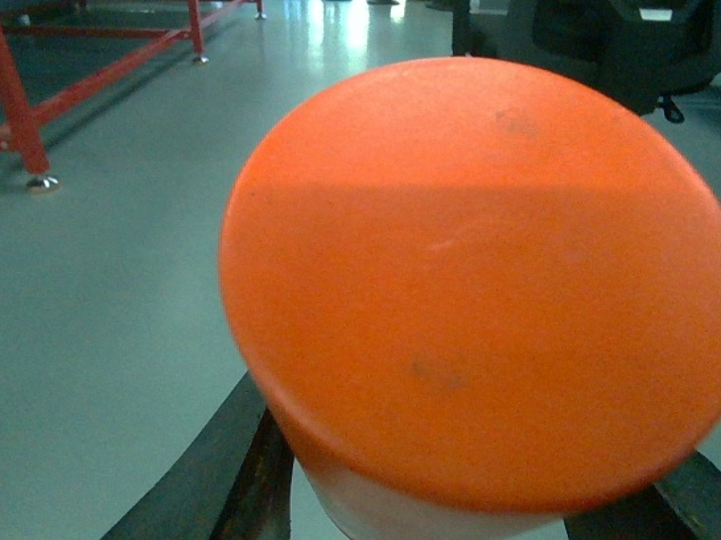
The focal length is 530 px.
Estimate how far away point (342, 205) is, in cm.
7.2
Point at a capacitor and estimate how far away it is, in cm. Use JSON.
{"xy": [481, 281], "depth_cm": 6.7}
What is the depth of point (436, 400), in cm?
6.0
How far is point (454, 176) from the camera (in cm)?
7.4
